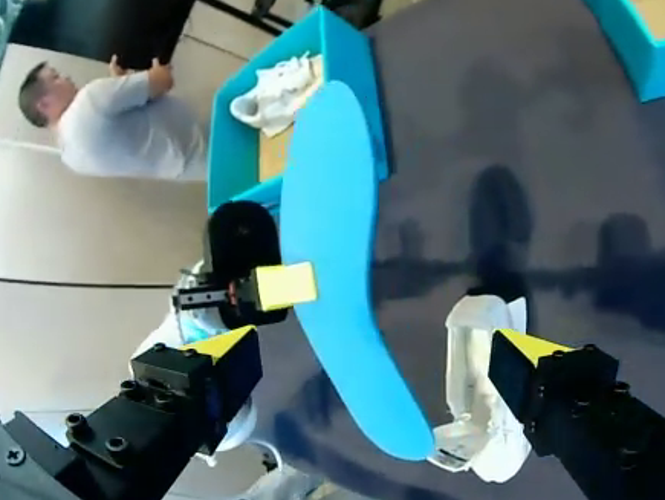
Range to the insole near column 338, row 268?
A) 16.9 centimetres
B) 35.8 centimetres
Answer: A
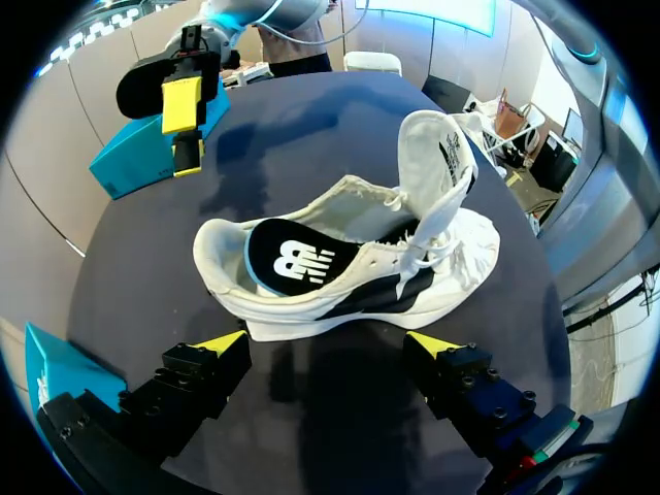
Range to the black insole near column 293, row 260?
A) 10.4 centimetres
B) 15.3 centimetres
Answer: B
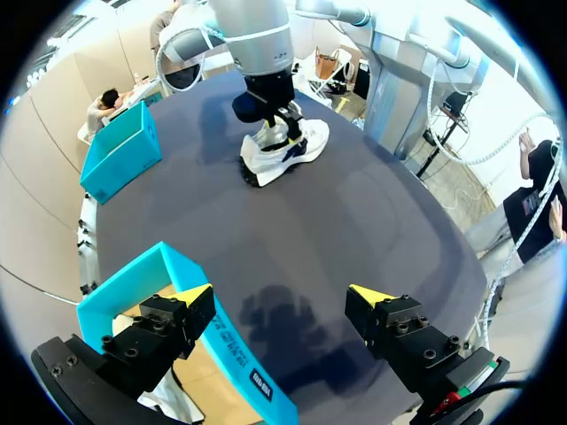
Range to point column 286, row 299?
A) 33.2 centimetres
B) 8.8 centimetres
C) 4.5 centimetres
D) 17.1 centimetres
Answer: A
